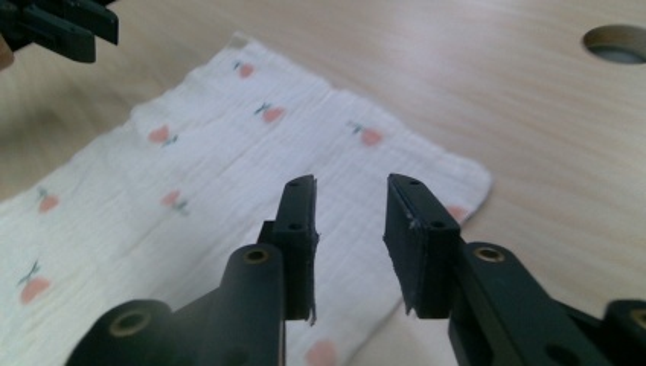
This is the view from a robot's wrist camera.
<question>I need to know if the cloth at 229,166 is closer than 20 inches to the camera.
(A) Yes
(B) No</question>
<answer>(A) Yes</answer>
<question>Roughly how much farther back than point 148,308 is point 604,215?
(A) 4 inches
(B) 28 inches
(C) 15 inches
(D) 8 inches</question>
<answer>(A) 4 inches</answer>
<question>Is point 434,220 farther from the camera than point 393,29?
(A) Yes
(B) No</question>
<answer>(B) No</answer>
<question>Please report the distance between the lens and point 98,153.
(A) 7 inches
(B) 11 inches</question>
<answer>(B) 11 inches</answer>
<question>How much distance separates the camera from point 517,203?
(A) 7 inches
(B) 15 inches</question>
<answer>(A) 7 inches</answer>
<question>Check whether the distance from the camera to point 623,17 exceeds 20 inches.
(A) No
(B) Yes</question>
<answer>(A) No</answer>
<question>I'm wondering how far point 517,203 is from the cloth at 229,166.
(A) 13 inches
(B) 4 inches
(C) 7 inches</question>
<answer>(C) 7 inches</answer>
